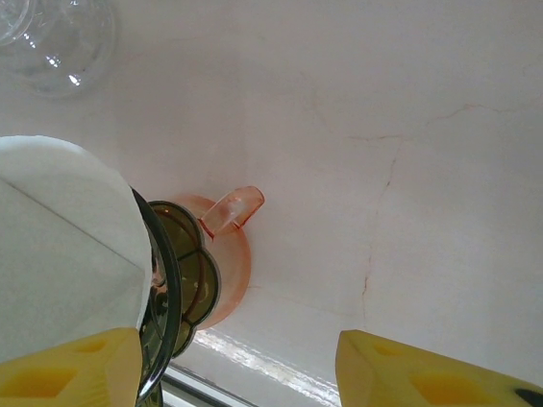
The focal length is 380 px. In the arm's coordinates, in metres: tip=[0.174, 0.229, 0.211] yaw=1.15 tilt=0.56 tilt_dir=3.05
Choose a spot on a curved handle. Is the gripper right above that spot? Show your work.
Curved handle: at (230, 213)
Where the gripper would land: (290, 274)
Error right in the picture ≈ -0.032 m
Error up in the picture ≈ 0.042 m
Picture right, in the arm's axes = (cos(yaw), sin(yaw)) = (cos(1.15), sin(1.15)) = (0.408, 0.913)
Picture up, in the arm's axes = (-sin(yaw), cos(yaw)) = (-0.913, 0.408)
Move = error right · picture right + error up · picture up = -0.032 · (0.408, 0.913) + 0.042 · (-0.913, 0.408) = (-0.051, -0.012) m
Target = tip + move = (0.174, 0.229) + (-0.051, -0.012) = (0.123, 0.217) m
Distance to move = √((-0.051)² + (-0.012)²) = 0.052 m
Lined up (within 0.02 m)? 0.052 ≥ 0.02, so no
